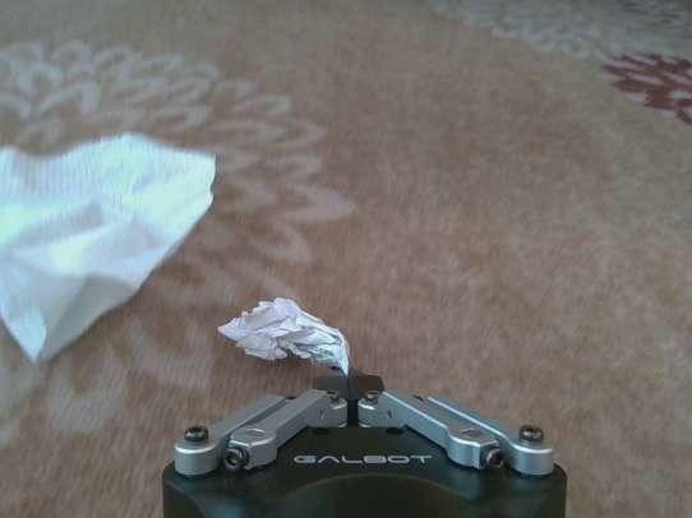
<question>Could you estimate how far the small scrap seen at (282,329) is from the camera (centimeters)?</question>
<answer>About 22.4 cm.</answer>
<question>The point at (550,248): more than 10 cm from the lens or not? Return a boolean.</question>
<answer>True</answer>
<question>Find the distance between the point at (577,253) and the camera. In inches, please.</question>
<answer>About 13.0 in.</answer>
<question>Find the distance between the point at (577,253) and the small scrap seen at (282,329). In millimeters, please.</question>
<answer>About 211 mm.</answer>
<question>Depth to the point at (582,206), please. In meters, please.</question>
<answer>About 0.373 m.</answer>
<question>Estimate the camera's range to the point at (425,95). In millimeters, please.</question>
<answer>About 483 mm.</answer>
